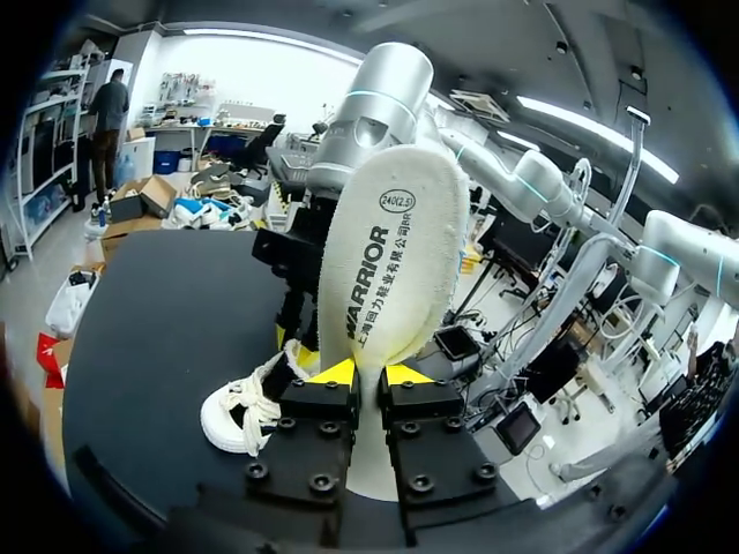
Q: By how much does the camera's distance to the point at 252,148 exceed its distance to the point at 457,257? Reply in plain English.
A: Depth difference is 2858 millimeters.
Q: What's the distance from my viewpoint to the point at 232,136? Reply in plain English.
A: Close to 3136 millimeters.
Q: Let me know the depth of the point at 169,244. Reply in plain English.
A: The camera is 475 millimeters from the point at 169,244.
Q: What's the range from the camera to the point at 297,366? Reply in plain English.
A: That's 244 millimeters.
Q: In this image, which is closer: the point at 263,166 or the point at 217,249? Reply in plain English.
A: The point at 217,249 is in front.
